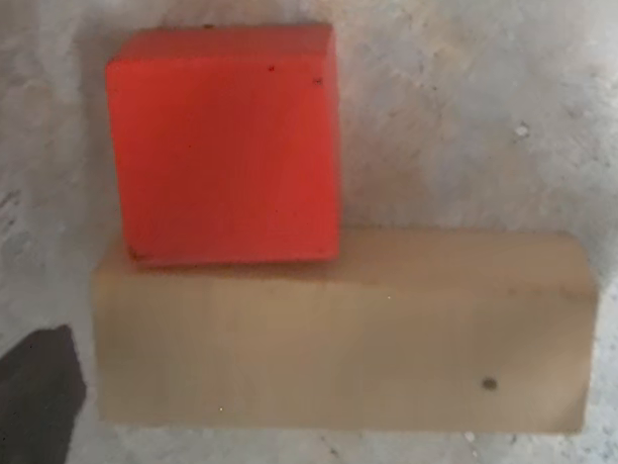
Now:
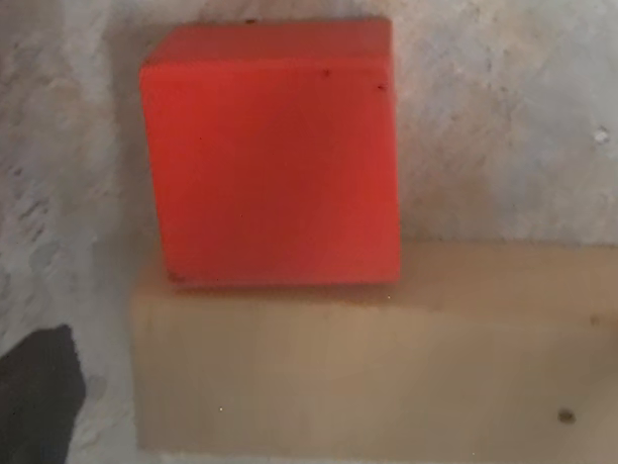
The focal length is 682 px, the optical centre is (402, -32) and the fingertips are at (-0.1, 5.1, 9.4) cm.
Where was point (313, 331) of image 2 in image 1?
[260, 305]
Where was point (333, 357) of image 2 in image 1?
[278, 329]
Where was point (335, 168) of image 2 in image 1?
[281, 153]
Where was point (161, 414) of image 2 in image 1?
[118, 388]
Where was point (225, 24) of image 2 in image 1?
[185, 29]
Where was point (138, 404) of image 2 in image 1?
[100, 381]
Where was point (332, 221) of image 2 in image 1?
[277, 202]
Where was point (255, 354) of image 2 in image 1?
[207, 328]
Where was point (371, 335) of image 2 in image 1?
[311, 308]
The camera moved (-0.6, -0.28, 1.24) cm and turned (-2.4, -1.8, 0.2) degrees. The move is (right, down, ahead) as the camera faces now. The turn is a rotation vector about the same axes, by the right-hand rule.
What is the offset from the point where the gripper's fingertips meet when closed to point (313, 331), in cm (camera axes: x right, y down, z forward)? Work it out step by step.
Same point in image 1: (260, 305)
Lens distortion: small
Corrected for the turn = (260, 305) rotated by (2.4, 1.8, -0.2) degrees = (286, 269)
Disparity in y = 269 − 331 = -62 px
Pixels from centre = 269 − (-32) = 301 px
Depth = (focal length × move down − pixels from centre × move ahead) ÷ disparity = (682 × (-0.28) − 301 × 1.24) ÷ (-62) = (-190.96 − 373.24) ÷ (-62) = -564.2 ÷ (-62) = 9.1 cm
Right of the camera ≈ -1.2 cm
Down from the camera ≈ 4.5 cm
From the fingertips = (right, down, depth) − fingertips = (-1.2, 4.5, 9.1) − (-0.1, 5.1, 9.4) = (-1.1, -0.6, -0.3) cm
Between the fingers? yes
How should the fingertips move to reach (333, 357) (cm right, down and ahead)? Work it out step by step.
Same point in image 1: (278, 329)
Lens distortion: small
Corrected for the turn = (278, 329) rotated by (2.4, 1.8, -0.2) degrees = (304, 292)
Disparity in y = 292 − 357 = -65 px
Pixels from centre = 292 − (-32) = 324 px
Depth = (focal length × move down − pixels from centre × move ahead) ÷ disparity = (682 × (-0.28) − 324 × 1.24) ÷ (-65) = (-190.96 − 401.76) ÷ (-65) = -592.72 ÷ (-65) = 9.1 cm
Right of the camera ≈ -0.9 cm
Down from the camera ≈ 4.8 cm
From the fingertips = (right, down, depth) − fingertips = (-0.9, 4.8, 9.1) − (-0.1, 5.1, 9.4) = (-0.8, -0.3, -0.3) cm
Between the fingers? yes
